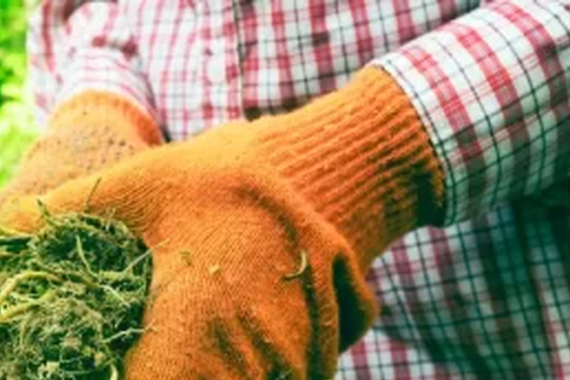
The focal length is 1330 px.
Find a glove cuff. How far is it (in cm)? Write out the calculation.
Location: (361, 162)
Opposite edges: (308, 107), (420, 224)
Apparent span = sqrt((420 - 308)**2 + (224 - 107)**2) = 162 px
Actual span ~ 7.1 cm
Depth = focal length * actual span / apparent span = 1330 * 7.1 / 162 = 58.3 cm
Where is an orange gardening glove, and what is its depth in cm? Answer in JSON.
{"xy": [248, 264], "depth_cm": 55.0}
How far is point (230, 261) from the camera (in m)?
0.547
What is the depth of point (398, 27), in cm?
63.6
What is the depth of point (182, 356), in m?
0.528
